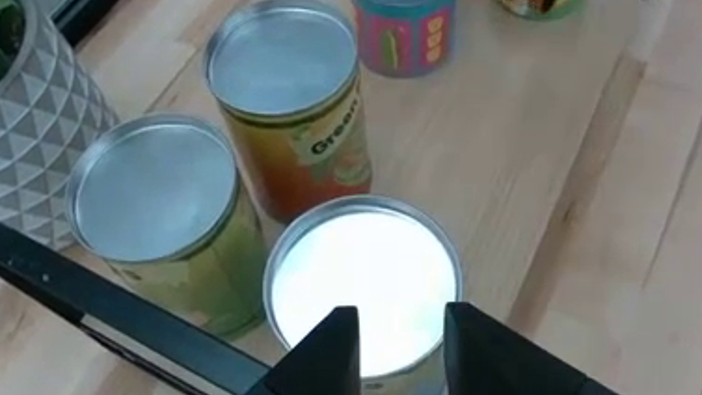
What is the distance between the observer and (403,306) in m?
0.205

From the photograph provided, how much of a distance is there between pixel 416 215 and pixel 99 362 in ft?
0.760

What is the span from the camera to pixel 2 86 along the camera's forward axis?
0.294 metres

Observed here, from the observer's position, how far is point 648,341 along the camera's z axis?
0.328 m

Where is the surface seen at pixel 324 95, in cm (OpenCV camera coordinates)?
(-1.1, -4.2, 25.1)

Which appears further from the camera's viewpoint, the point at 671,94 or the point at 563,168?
the point at 671,94

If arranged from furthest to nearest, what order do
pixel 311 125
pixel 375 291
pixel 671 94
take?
pixel 671 94 → pixel 311 125 → pixel 375 291

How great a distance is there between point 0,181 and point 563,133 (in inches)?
12.34

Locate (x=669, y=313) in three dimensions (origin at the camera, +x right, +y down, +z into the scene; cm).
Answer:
(17.9, 6.5, 33.6)

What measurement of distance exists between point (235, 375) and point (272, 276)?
0.061 meters

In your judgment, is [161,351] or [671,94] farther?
[671,94]

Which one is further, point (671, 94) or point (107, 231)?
point (671, 94)

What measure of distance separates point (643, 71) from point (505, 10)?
0.109 meters

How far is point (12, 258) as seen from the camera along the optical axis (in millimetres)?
176

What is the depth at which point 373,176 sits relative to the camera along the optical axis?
1.146 ft

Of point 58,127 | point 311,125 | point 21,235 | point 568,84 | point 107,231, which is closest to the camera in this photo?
point 21,235

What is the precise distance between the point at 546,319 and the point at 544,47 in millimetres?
170

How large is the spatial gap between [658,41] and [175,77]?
1.159 feet

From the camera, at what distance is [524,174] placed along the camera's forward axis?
34.0cm

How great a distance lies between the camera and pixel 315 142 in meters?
0.267

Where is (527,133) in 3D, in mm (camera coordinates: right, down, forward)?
(103, -37, 354)

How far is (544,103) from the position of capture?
0.364m

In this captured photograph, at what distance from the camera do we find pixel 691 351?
32.4 cm
